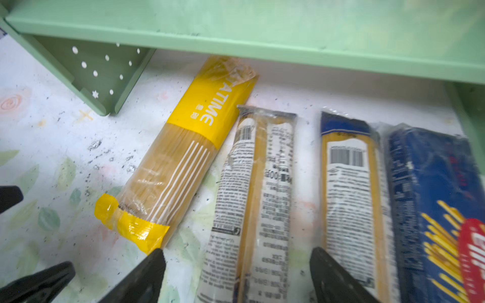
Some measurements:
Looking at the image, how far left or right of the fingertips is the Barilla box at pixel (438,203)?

Right: 18.3 centimeters.

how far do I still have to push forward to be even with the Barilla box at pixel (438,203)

Roughly 5.7 centimeters.

